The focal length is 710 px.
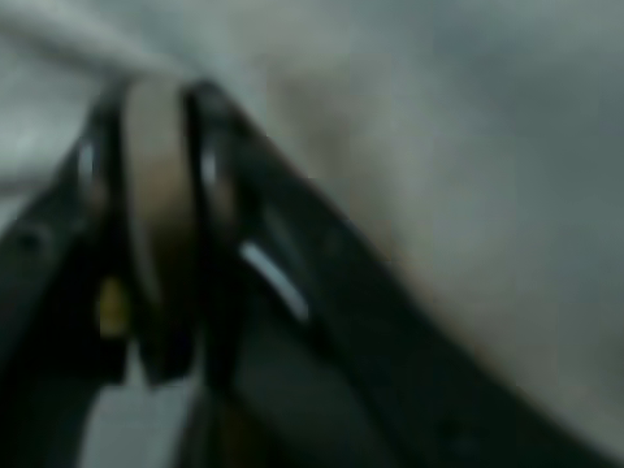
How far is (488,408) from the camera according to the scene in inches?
2.55

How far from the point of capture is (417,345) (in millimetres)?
71

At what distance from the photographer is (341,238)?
8.5 cm

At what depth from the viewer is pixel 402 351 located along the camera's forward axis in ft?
0.23

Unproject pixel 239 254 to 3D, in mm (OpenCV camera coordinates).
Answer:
(-9, 2, 88)

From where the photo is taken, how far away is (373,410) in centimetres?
6.3

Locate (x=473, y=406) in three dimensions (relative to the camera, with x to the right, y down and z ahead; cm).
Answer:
(1.3, 1.4, 6.5)

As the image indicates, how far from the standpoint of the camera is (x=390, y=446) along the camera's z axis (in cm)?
6.0

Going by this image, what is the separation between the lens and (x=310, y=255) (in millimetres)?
81

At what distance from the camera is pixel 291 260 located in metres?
0.08

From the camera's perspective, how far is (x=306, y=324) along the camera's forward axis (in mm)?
76
